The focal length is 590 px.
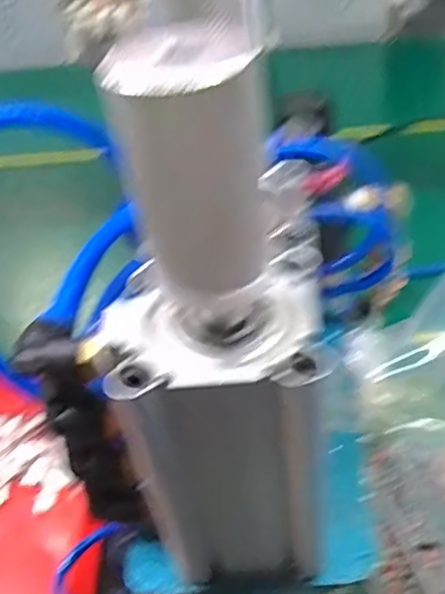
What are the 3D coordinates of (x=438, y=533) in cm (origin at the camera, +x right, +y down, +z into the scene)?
(14.1, 15.5, 36.5)

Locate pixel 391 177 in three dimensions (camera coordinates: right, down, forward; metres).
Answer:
(0.252, -0.175, 0.850)

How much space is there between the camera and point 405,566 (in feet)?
1.13

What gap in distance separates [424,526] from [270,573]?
0.21 meters

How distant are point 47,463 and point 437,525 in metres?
0.28

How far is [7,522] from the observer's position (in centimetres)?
42.2

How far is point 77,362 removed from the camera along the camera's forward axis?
0.533 ft

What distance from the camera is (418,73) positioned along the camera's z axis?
1543 millimetres

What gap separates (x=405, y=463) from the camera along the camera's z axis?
0.40m

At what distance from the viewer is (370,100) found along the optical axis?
3.826 ft

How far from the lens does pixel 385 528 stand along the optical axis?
0.36 metres

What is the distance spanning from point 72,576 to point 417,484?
240mm

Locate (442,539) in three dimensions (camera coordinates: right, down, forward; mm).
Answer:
(143, 158, 362)

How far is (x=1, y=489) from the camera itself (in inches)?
17.37

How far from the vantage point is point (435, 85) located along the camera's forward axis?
159.7cm
